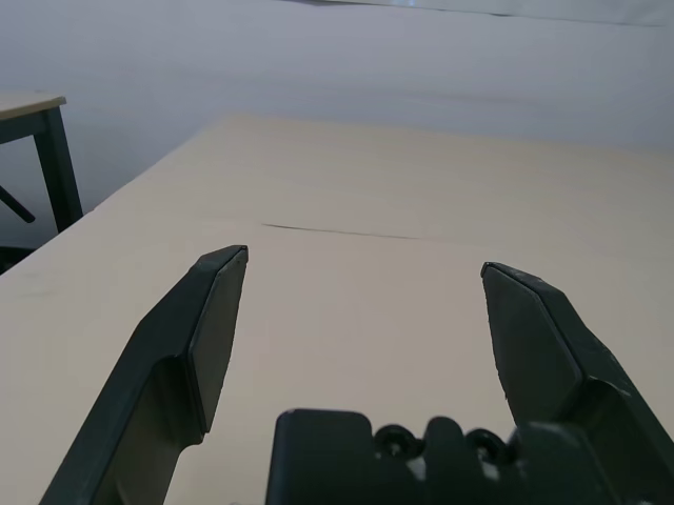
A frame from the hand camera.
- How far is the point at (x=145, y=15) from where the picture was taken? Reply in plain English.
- From the lens, the point at (x=145, y=15) is about 0.900 metres away.
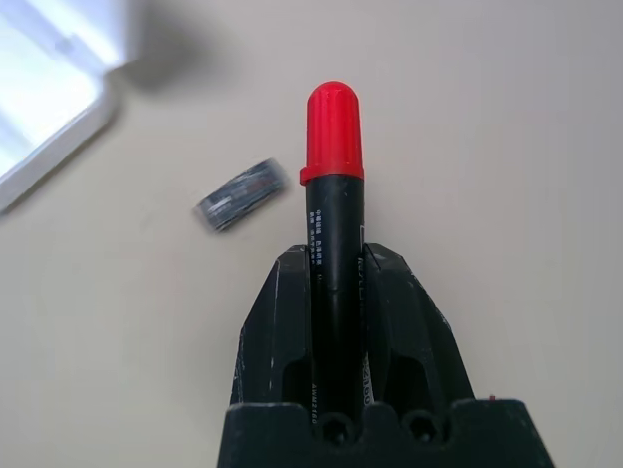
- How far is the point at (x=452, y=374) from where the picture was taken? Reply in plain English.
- From the lens, the point at (x=452, y=374) is about 0.075 metres away.
